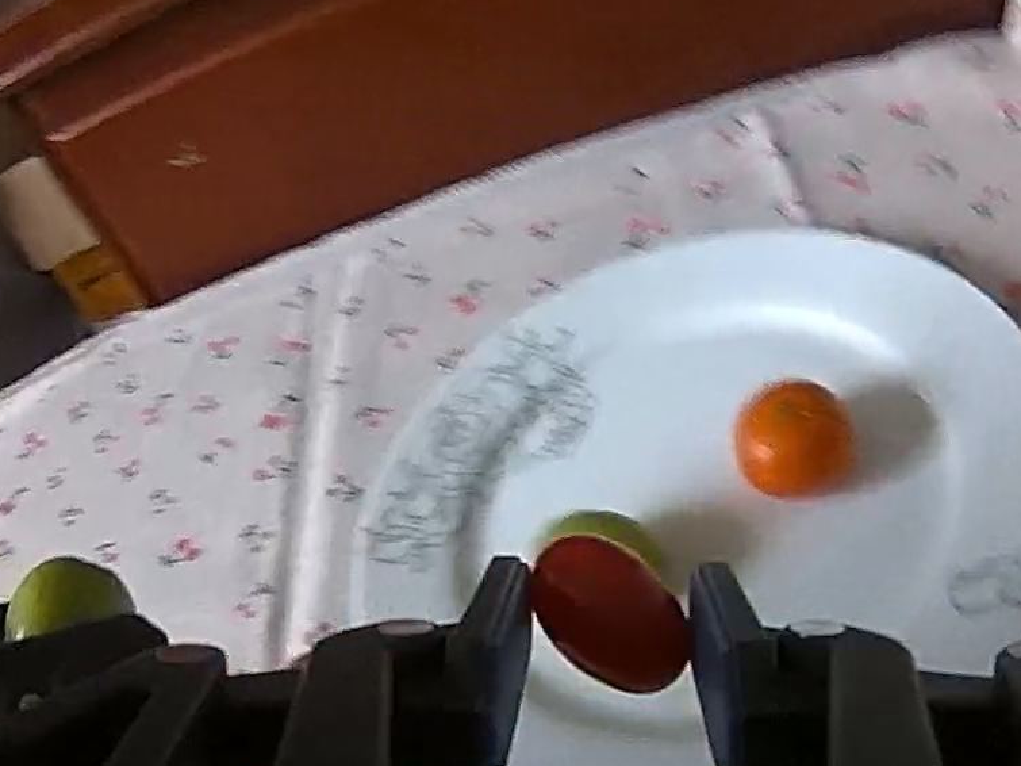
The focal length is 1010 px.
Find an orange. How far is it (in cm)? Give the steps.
Location: (794, 436)
Edges: (736, 448), (852, 428)
Apparent span = √((852 − 736)² + (448 − 428)²) = 118 px
Real span ≈ 3.2 cm
Depth = focal length × real span / apparent span = 1010 × 3.2 / 118 = 27.4 cm
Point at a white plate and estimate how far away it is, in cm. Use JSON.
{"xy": [606, 393], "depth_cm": 32.7}
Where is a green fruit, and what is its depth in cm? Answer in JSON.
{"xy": [65, 594], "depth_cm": 18.3}
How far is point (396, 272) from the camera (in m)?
0.420
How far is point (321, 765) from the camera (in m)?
0.071
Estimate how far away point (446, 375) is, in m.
0.342
